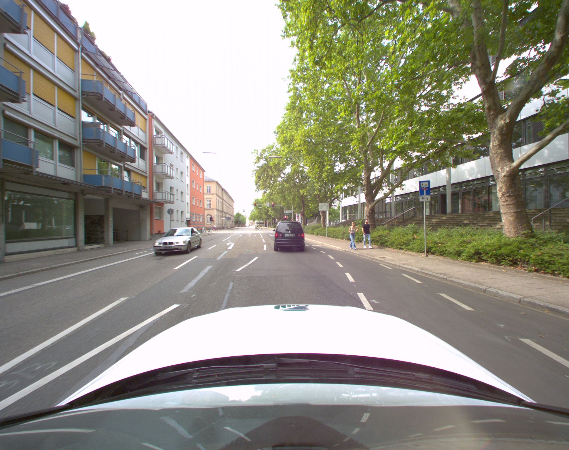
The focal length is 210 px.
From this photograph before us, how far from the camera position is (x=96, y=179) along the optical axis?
500 inches

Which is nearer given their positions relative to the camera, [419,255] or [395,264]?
[395,264]

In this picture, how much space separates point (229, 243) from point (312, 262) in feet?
33.4

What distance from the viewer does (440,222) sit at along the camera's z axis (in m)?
17.0

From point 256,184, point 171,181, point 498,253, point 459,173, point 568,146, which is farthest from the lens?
point 256,184

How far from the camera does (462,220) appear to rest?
15464 millimetres

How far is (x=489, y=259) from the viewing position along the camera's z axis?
6.84 m

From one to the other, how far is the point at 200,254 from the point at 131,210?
12.6 meters

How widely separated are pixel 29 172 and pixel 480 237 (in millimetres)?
17796

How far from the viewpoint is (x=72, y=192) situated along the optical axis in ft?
39.4

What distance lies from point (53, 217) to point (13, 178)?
12.6 feet

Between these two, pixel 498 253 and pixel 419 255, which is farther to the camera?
pixel 419 255

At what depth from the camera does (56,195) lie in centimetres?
1112

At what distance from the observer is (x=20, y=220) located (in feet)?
38.9

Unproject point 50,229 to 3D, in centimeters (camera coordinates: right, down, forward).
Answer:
(-1346, 32, 1203)

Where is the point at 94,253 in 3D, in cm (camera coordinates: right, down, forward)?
(-1083, 161, 1188)

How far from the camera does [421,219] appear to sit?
19.6 metres

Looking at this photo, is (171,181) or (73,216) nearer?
(73,216)

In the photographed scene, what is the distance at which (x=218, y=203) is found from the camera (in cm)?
6455

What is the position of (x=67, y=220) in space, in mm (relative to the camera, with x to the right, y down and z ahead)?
(-12684, -180, 12241)

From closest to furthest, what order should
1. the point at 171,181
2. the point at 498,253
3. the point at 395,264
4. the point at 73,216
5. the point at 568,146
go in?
1. the point at 498,253
2. the point at 395,264
3. the point at 73,216
4. the point at 568,146
5. the point at 171,181

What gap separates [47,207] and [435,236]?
2080cm

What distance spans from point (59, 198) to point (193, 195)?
2442 centimetres
